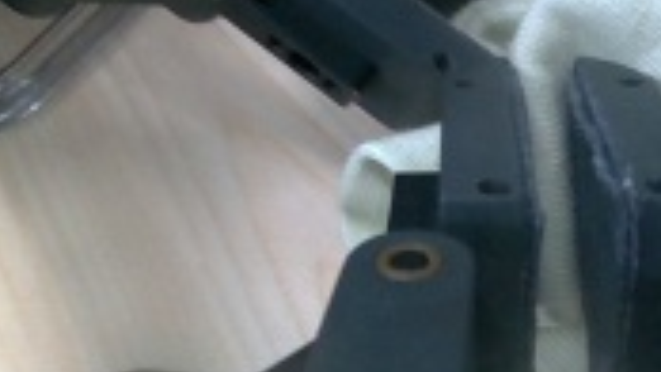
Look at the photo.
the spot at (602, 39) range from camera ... 8.5 centimeters.
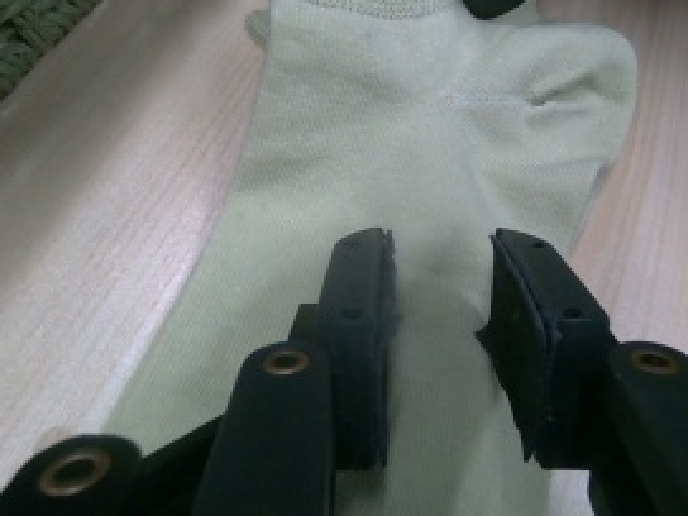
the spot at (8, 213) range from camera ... 11.3 centimeters.
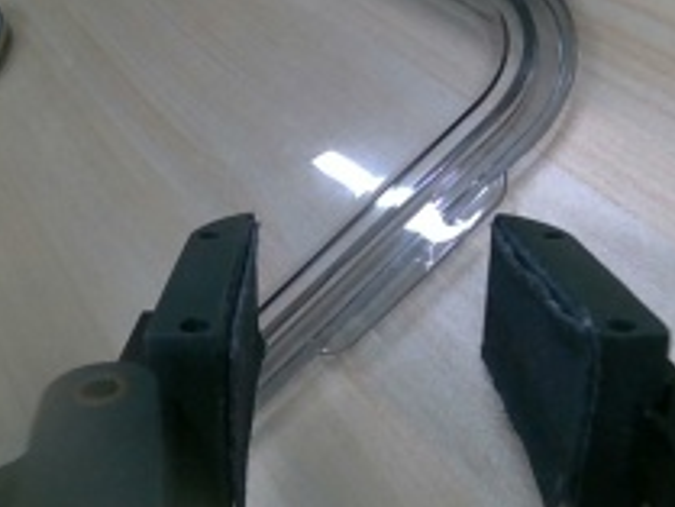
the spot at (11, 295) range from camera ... 15.3 centimeters.
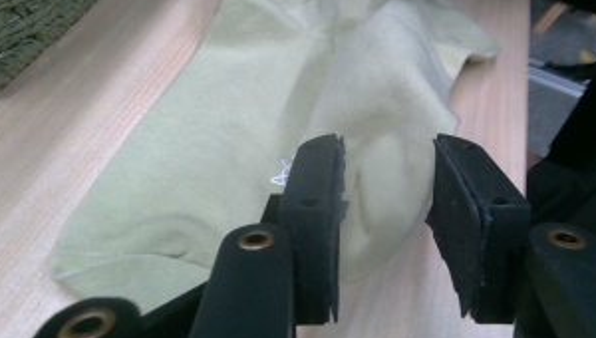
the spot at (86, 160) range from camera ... 15.5 centimeters.
